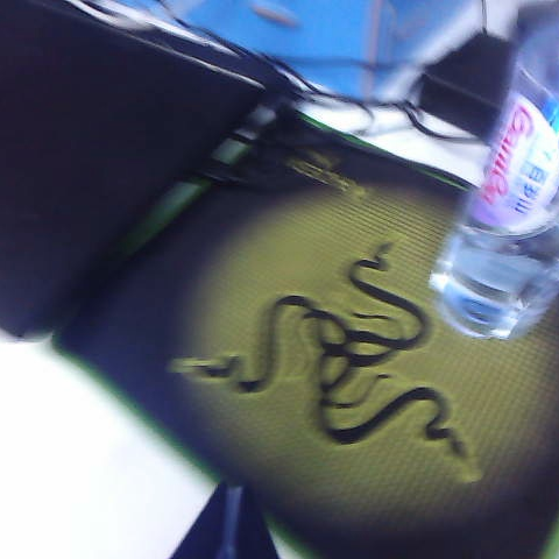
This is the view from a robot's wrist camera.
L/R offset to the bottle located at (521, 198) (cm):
right: 9.9
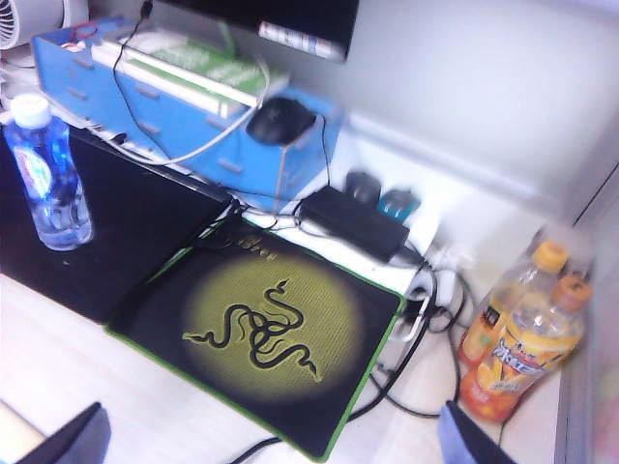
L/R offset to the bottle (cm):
left: 26.7
